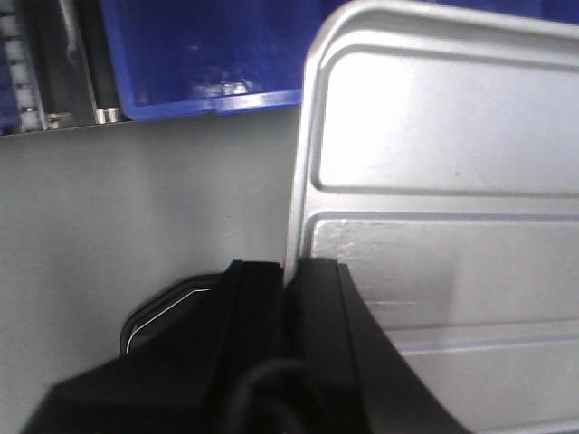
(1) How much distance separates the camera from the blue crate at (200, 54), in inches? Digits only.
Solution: 31.8
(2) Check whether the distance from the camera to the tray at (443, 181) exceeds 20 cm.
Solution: no
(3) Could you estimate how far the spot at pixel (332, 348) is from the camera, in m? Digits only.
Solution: 0.081
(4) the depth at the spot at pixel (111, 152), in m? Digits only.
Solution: 0.899
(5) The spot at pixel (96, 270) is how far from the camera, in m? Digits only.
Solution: 0.911
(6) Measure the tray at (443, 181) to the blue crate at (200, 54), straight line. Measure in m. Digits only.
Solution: 0.745
